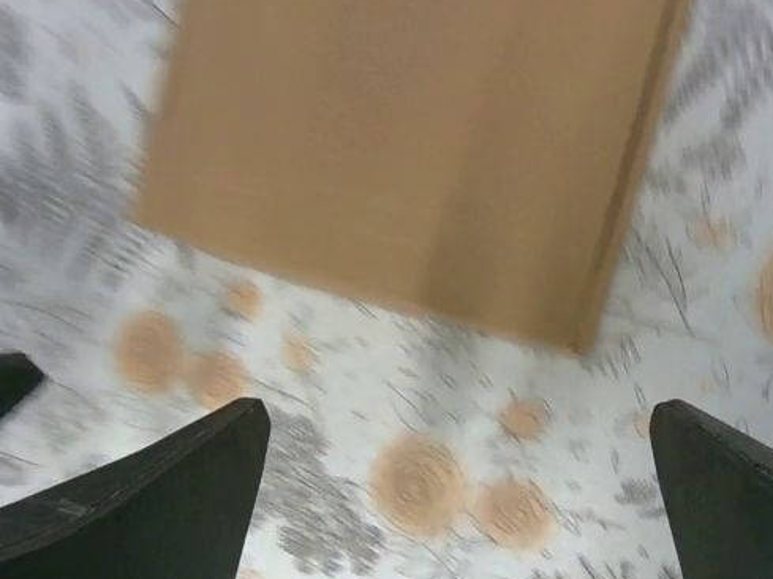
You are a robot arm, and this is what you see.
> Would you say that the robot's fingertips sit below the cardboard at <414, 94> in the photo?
yes
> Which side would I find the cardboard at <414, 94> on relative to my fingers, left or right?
left
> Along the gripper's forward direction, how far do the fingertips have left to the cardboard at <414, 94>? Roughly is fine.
6 in
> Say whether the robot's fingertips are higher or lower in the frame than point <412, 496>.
higher
